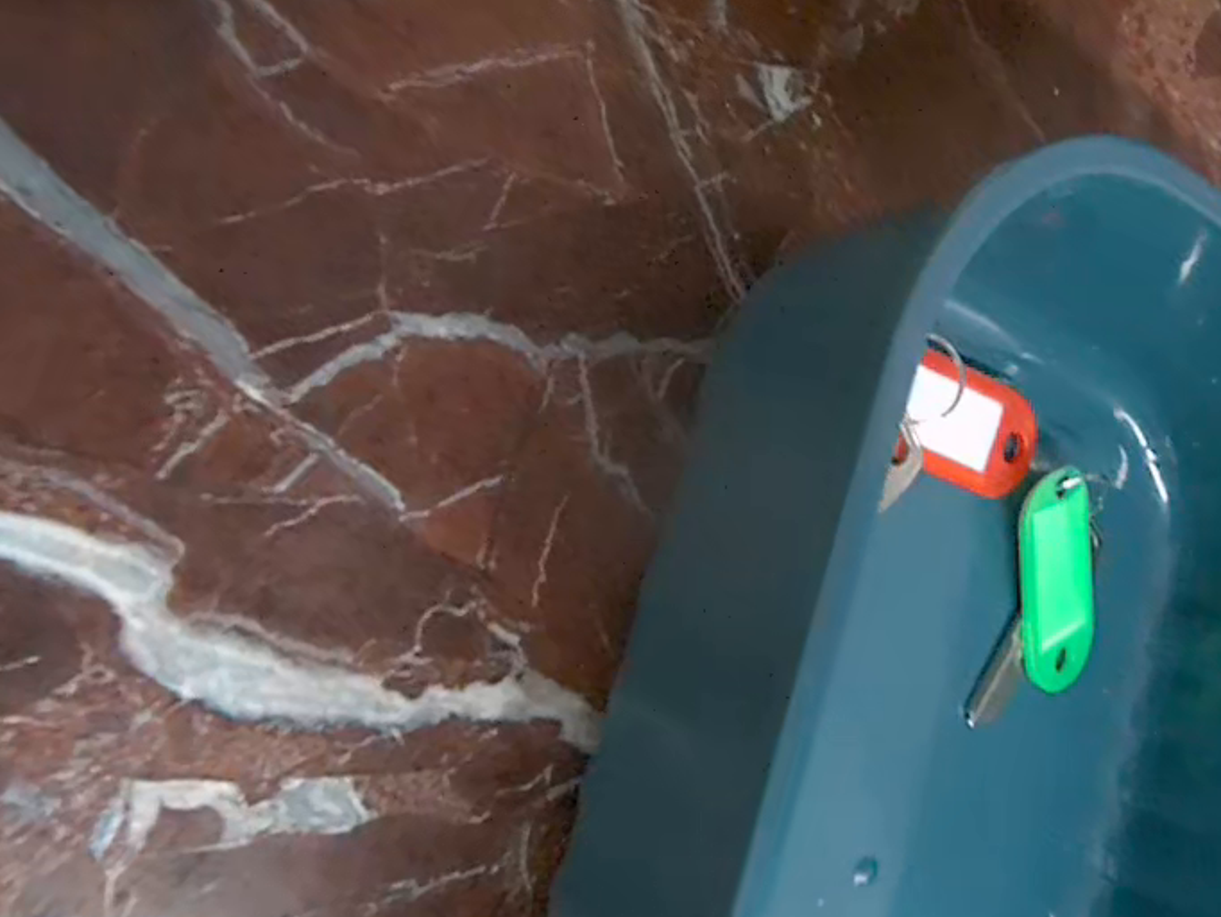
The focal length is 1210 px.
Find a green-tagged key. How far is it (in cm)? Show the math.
Position in the image: (1062, 495)
Endpoints: (1056, 470), (1056, 692)
Size in the image = 692 - 470 = 222 px
Physical size ≈ 4.8 cm
Depth = focal length × physical size / size in the image = 1210 × 4.8 / 222 = 26.2 cm
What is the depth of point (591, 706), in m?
0.204
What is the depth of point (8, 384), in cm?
15.4
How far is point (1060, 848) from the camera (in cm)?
27.0
